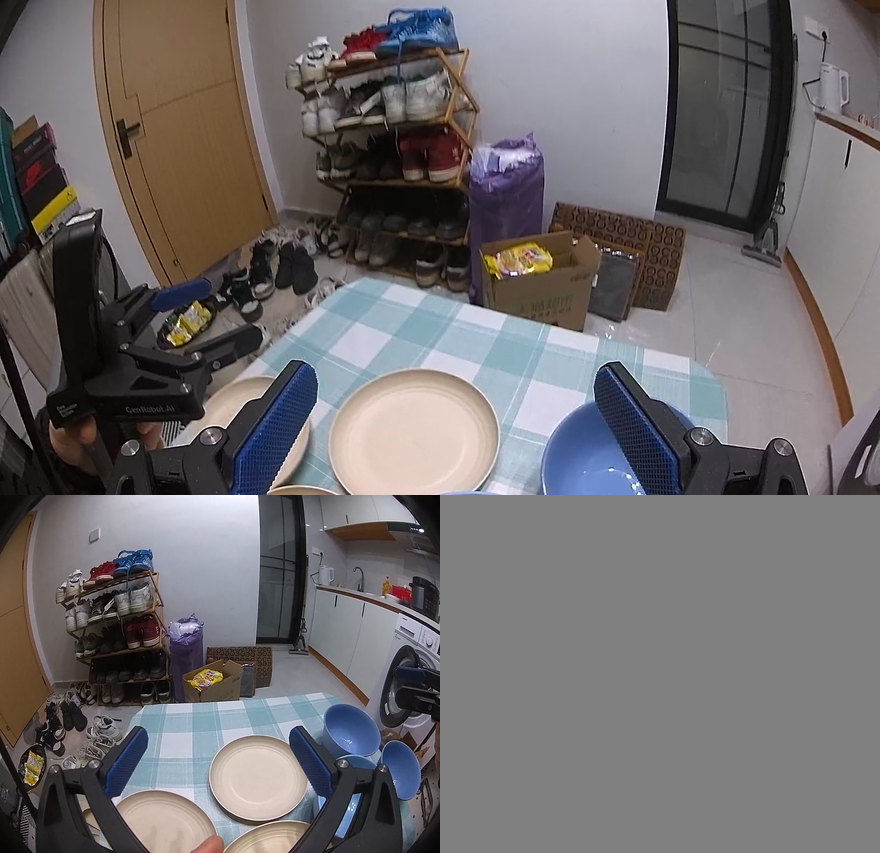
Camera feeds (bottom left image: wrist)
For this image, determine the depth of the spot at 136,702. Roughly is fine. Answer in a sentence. From the lens, the spot at 136,702 is about 1107 mm away.
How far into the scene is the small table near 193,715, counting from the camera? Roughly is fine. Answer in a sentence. In this image, the depth of the small table near 193,715 is roughly 447 mm.
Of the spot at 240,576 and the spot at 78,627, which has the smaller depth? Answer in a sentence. Comparing the spot at 240,576 and the spot at 78,627, the smaller distance from the camera belongs to the spot at 78,627.
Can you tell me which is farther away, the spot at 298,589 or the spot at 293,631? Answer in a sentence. Of the spot at 298,589 and the spot at 293,631, the more distant from the viewpoint is the spot at 293,631.
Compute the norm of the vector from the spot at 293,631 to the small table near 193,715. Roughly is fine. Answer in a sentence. A string stretched from the spot at 293,631 to the small table near 193,715 would measure 1850 mm.
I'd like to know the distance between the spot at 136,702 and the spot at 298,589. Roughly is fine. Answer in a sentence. Measured in 3D, the distance from the spot at 136,702 to the spot at 298,589 is 1972 mm.
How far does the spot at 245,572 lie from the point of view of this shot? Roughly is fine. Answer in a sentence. From where the picture was taken, the spot at 245,572 is about 945 mm away.
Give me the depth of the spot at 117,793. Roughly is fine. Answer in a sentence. The spot at 117,793 sits 58 mm from the camera.
